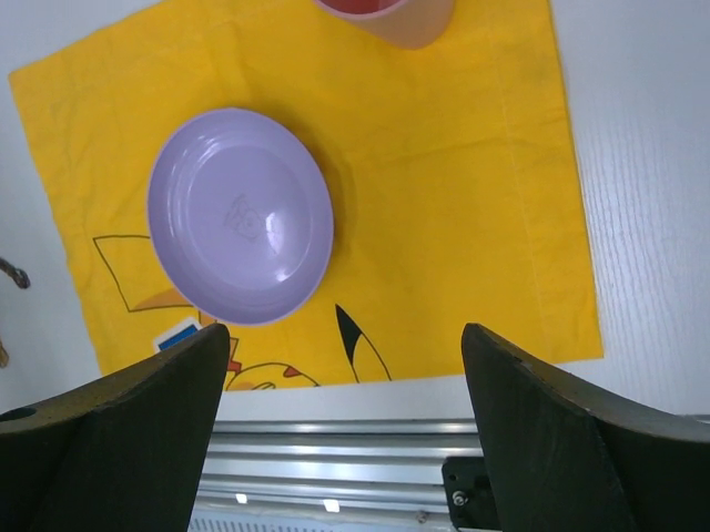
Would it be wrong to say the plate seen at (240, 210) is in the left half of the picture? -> no
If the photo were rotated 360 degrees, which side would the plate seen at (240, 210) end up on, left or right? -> left
